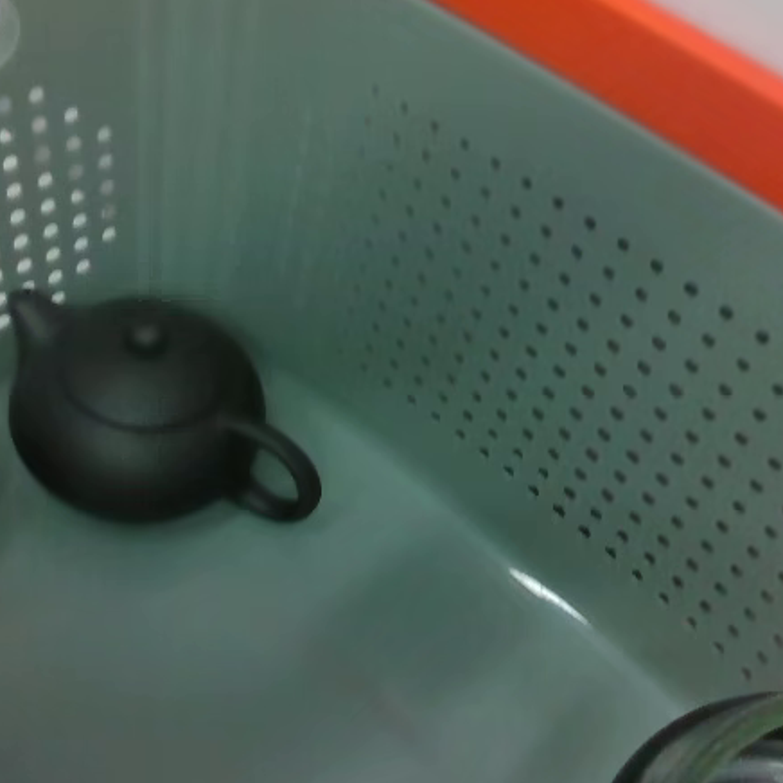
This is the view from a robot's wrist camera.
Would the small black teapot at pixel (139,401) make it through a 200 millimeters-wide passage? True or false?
True
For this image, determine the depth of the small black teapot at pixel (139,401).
Around 32.4 centimeters
